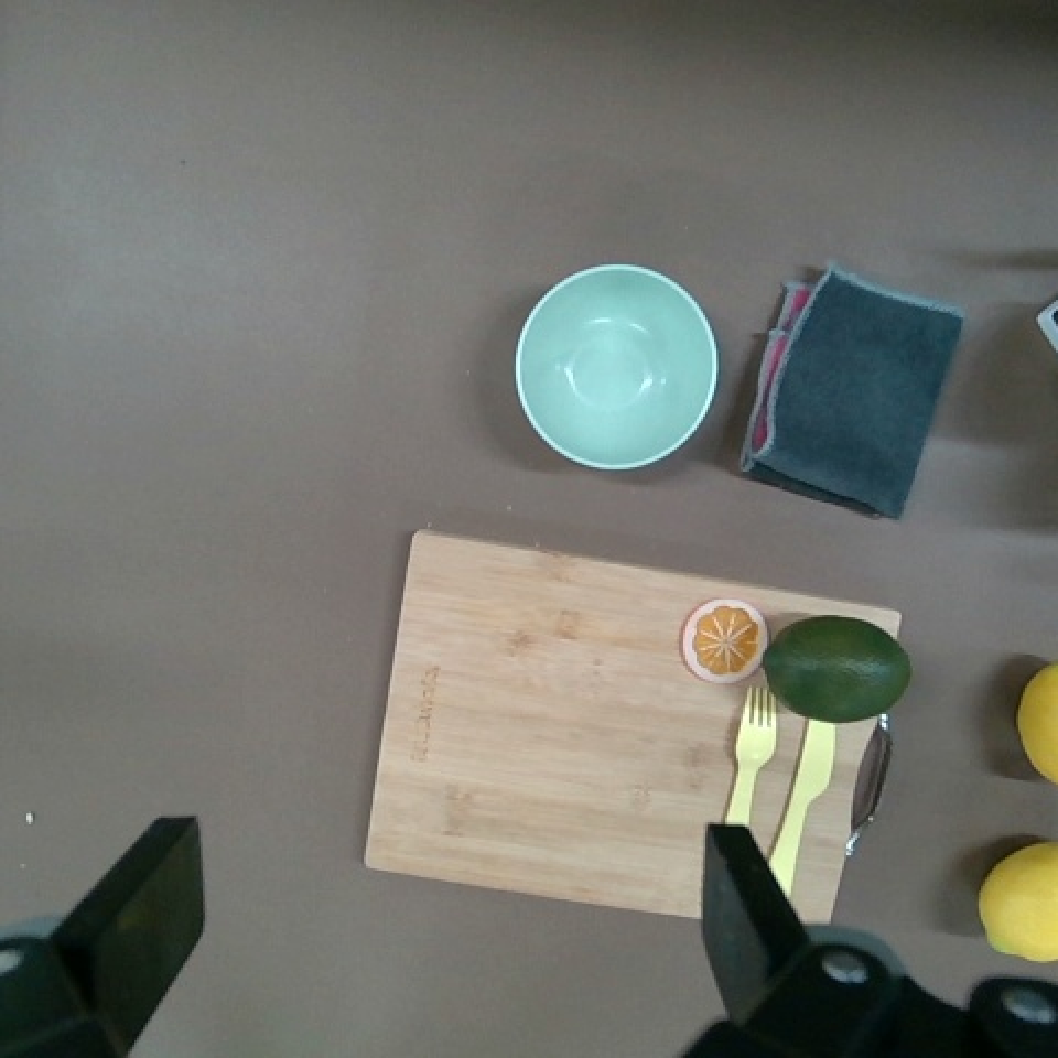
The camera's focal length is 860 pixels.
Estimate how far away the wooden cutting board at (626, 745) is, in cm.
60.7
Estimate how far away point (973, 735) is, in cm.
59.0
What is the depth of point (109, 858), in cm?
60.3
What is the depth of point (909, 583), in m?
0.577
